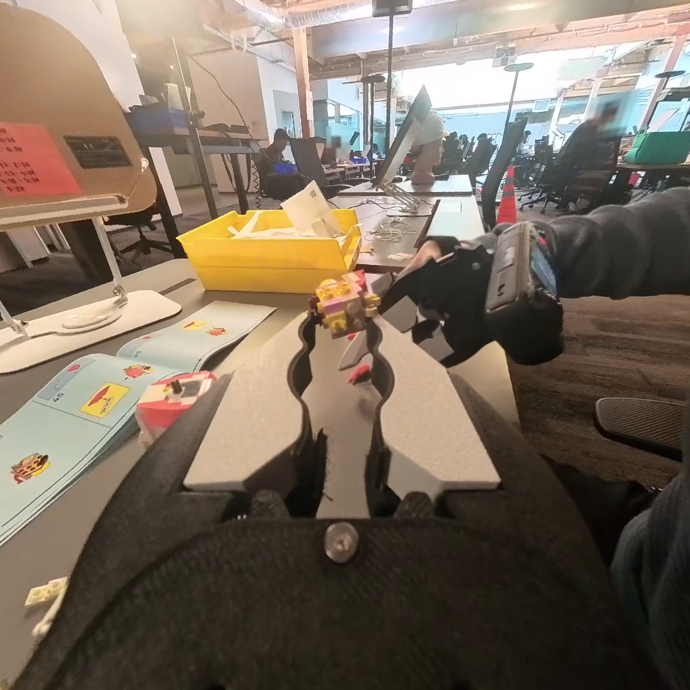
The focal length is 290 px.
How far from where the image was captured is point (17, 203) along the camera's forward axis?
34.7 centimetres

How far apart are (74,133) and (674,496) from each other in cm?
74.2

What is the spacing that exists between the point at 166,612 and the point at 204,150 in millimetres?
2710

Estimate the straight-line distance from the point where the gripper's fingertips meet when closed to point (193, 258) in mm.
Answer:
468

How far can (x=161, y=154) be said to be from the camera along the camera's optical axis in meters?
4.901

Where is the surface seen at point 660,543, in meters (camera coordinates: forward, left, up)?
(0.195, -0.213, -0.134)

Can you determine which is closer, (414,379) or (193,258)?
(414,379)

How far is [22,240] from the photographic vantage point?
3.050 meters

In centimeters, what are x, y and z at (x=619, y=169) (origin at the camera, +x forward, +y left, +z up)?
(306.9, -290.5, 186.1)

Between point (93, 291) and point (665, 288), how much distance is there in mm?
849

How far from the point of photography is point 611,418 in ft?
1.177

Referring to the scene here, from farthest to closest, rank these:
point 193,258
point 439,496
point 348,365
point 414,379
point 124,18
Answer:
1. point 124,18
2. point 193,258
3. point 348,365
4. point 414,379
5. point 439,496

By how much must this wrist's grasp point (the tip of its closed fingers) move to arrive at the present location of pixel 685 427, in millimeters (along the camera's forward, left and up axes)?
(50, -237, -72)

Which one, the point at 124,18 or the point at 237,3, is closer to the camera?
the point at 124,18

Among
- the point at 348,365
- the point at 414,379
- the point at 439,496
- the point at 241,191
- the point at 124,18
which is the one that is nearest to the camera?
the point at 439,496

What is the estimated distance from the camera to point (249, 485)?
63mm

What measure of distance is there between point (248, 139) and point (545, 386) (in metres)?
2.896

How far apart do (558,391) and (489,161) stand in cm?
307.1

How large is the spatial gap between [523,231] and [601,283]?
13.7 cm

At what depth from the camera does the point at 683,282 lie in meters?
0.257

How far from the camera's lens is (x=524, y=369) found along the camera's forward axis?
4.533 feet

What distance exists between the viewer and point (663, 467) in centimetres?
93.2

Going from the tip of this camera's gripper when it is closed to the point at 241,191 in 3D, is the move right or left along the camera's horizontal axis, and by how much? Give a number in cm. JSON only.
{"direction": "left", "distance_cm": 108.1}

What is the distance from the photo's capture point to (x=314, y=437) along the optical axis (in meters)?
0.254

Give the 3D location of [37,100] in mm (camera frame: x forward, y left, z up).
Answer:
(363, 385, 306)

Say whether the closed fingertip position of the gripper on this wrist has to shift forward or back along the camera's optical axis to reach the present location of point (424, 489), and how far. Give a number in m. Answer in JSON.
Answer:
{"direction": "back", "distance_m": 0.087}
